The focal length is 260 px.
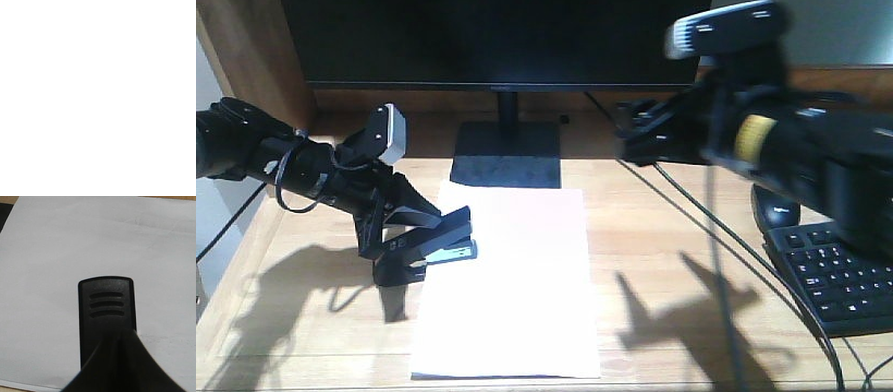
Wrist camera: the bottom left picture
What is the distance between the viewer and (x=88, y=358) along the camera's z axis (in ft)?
0.498

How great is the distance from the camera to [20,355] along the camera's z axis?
0.748 feet

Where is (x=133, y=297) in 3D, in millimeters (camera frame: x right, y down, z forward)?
(21, 2, 149)

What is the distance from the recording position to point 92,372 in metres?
0.082

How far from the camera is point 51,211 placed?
30.4 centimetres

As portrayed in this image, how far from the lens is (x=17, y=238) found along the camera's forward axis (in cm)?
28.7

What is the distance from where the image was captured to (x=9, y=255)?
0.277 meters

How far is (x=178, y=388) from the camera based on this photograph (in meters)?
0.072

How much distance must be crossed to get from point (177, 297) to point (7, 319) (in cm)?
15.5

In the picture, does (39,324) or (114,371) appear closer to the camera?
(114,371)

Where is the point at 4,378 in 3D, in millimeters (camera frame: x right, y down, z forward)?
(-75, 69, 222)

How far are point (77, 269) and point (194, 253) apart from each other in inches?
4.64

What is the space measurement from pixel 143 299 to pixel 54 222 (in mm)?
136

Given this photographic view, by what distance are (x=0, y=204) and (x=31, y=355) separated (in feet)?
0.614

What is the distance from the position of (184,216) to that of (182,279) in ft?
0.273

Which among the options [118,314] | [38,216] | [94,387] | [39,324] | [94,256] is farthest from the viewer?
[38,216]

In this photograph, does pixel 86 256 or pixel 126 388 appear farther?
pixel 86 256

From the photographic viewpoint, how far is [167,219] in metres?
0.280

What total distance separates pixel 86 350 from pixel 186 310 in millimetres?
115

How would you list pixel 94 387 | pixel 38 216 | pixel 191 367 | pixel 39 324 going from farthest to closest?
pixel 38 216, pixel 39 324, pixel 191 367, pixel 94 387

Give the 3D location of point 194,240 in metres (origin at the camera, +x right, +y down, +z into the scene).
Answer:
(0.100, -0.055, 0.261)

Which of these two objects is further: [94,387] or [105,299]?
[105,299]

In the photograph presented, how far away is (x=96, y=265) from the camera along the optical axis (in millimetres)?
260
